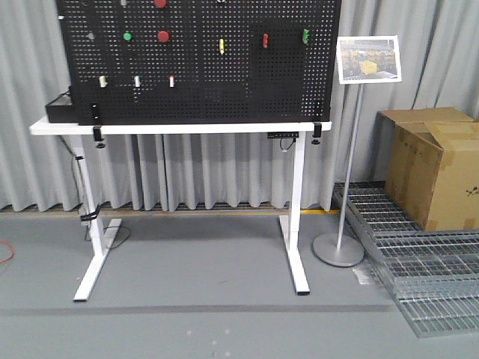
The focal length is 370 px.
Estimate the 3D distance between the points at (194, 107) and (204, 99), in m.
0.051
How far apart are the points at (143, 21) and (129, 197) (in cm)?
141.3
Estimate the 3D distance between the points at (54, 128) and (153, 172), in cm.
90.4
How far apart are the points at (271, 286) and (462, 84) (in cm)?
163.8
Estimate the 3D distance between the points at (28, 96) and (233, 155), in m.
1.251
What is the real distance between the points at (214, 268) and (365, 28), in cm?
155.4
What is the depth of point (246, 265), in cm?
194.4
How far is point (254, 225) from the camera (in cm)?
236.8
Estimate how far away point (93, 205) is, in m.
1.928
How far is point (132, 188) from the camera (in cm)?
243.8
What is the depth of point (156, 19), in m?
1.315
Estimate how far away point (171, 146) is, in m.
2.226
